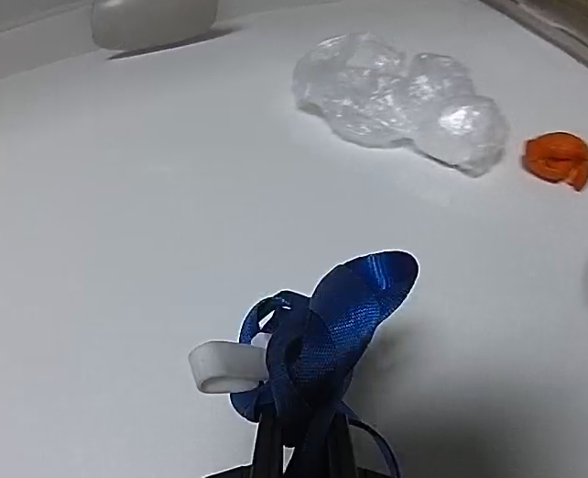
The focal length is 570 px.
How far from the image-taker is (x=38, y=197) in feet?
0.958

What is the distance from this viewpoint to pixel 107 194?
0.957 ft

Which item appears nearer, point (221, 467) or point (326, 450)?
point (326, 450)

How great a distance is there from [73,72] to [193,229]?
21.7cm

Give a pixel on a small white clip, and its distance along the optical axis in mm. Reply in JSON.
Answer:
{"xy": [223, 366], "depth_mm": 125}

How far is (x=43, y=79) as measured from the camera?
0.394 m

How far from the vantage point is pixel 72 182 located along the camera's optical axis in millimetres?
301

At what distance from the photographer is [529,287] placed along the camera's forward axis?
24.9cm

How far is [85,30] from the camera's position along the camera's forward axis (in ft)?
1.345

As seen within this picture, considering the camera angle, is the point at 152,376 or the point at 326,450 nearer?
the point at 326,450

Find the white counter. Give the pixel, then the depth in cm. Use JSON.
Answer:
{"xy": [27, 224], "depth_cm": 27.6}

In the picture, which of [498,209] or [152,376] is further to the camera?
[498,209]

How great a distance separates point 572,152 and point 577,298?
0.096m

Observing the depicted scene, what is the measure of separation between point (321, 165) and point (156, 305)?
125mm

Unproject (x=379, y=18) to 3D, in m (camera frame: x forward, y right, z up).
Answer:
(0.472, 0.075, 0.198)

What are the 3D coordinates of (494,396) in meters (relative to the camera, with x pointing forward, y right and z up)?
(0.207, 0.080, -0.062)

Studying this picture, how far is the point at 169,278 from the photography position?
0.820ft

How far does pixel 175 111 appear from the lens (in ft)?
1.154

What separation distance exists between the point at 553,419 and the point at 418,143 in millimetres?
172

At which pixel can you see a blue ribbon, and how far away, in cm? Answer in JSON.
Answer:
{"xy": [329, 316], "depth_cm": 12.5}
